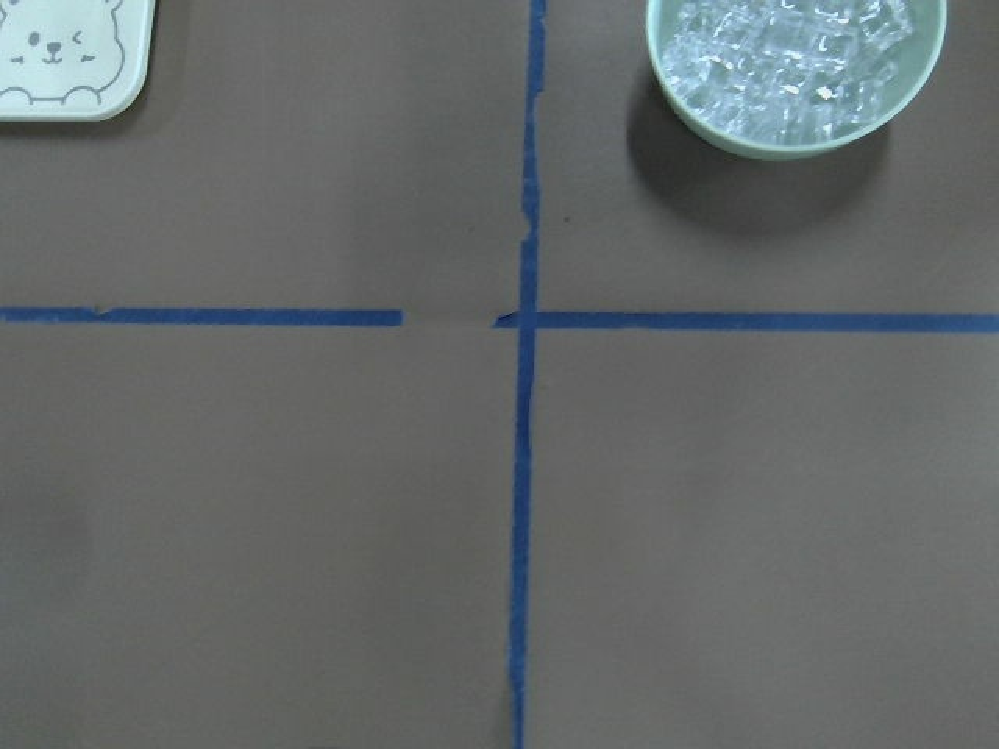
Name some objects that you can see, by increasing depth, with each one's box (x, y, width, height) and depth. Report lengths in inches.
light green bowl: [646, 0, 301, 161], 13.3 in
white bear tray: [0, 0, 155, 120], 18.0 in

